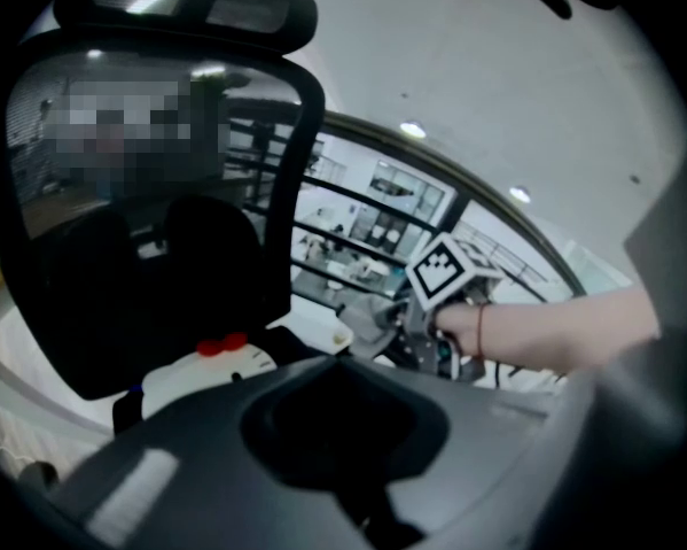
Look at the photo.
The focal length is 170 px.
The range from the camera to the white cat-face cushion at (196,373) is 21 cm.
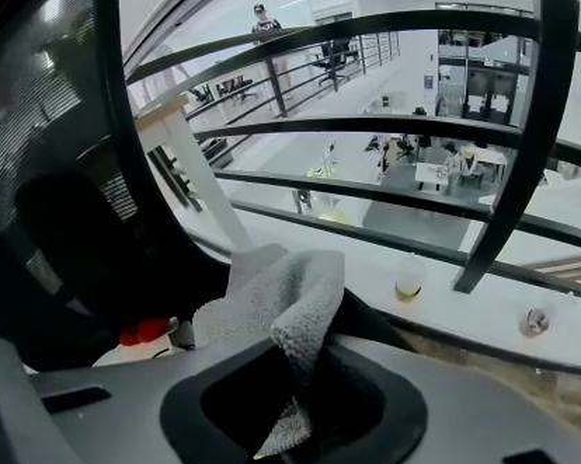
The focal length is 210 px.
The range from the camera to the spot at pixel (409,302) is 58 cm.
